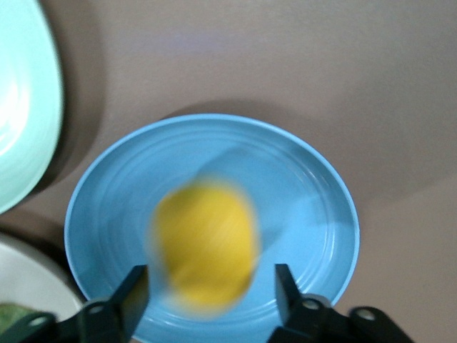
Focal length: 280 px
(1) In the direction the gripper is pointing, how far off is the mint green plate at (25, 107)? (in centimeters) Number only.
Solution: 2.2
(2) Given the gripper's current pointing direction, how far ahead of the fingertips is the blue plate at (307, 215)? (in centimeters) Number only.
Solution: 3.5
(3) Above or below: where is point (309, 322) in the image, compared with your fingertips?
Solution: Below
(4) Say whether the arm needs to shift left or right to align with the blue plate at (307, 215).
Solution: right
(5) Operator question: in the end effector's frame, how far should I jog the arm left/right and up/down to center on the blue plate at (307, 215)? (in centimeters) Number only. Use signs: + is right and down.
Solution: 6.6, -2.5
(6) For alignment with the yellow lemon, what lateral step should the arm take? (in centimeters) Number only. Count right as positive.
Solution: -0.7
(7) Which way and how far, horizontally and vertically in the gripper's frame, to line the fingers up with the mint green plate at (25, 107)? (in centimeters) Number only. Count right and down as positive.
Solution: -11.9, -9.9
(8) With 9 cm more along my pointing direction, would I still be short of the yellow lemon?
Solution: No
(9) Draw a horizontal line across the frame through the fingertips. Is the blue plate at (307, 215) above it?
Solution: Yes
